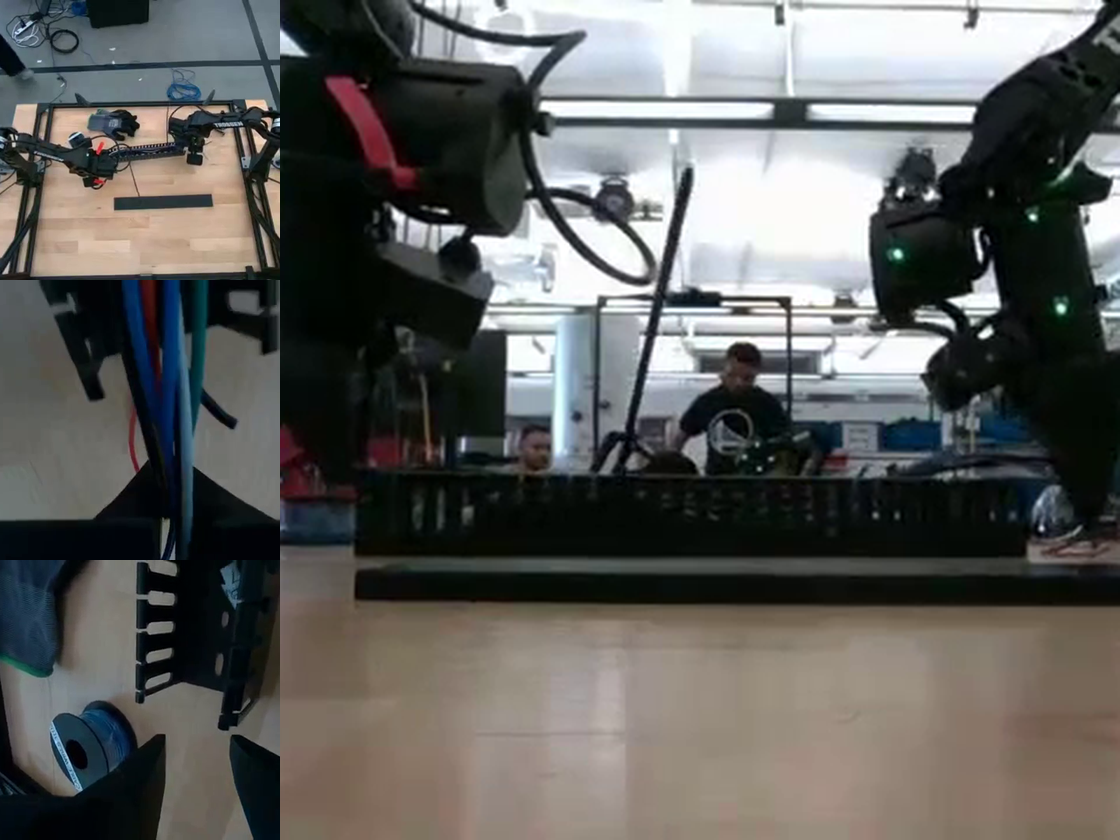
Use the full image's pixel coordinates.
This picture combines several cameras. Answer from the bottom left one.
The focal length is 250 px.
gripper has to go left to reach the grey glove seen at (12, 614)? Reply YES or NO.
YES.
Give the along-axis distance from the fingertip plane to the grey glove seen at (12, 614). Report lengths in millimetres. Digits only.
120
